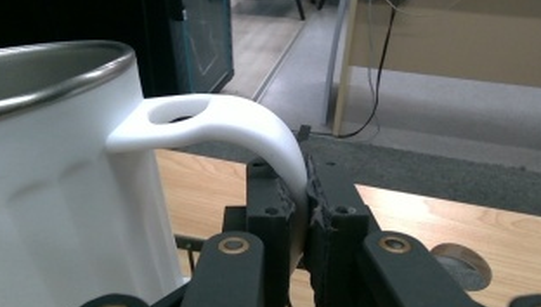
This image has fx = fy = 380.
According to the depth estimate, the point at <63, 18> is 1.19 m from the camera.
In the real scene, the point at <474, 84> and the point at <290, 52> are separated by 1.11 m, point to point.
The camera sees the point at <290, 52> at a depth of 2.49 m.
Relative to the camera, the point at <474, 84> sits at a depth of 2.17 m.
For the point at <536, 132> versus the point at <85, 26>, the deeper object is the point at <536, 132>.
